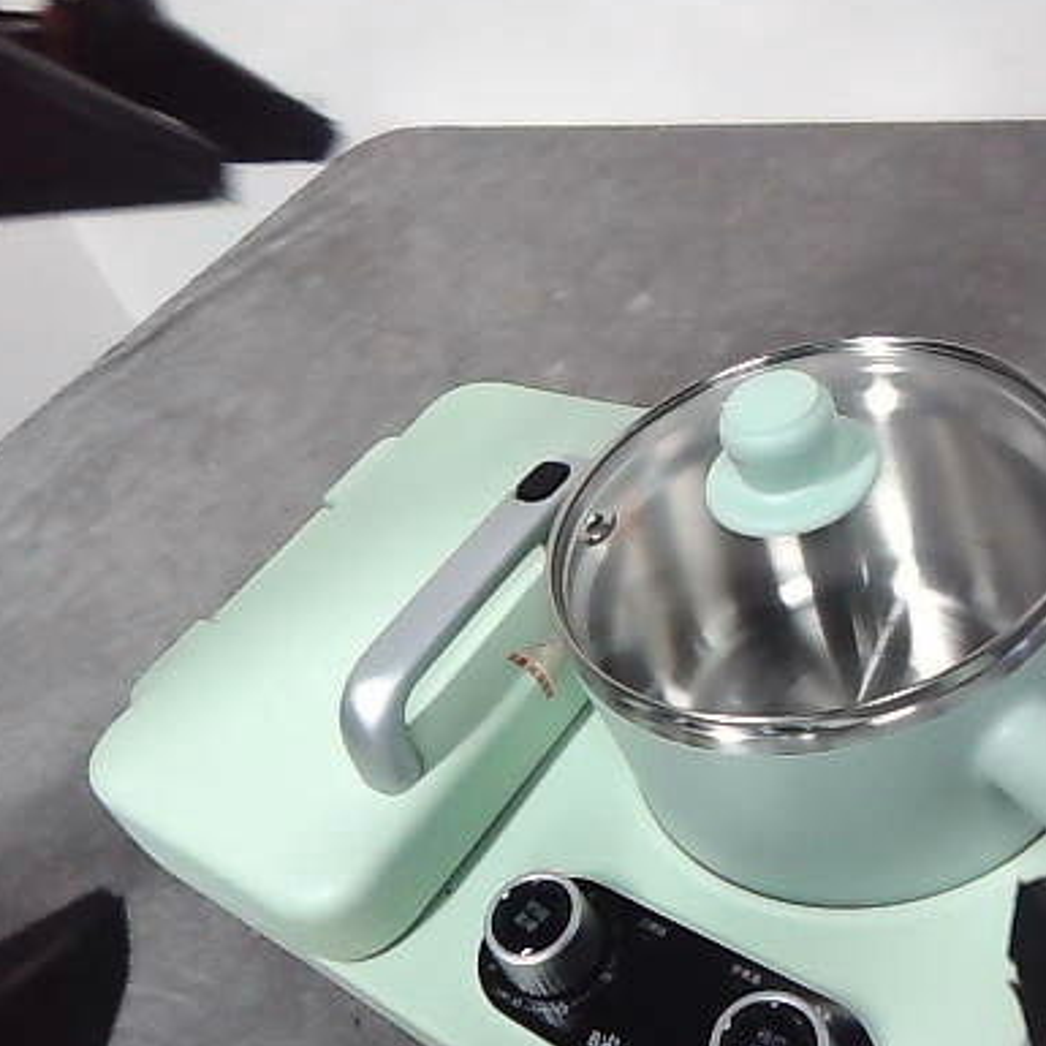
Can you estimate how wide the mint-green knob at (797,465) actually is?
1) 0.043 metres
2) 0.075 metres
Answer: 1)
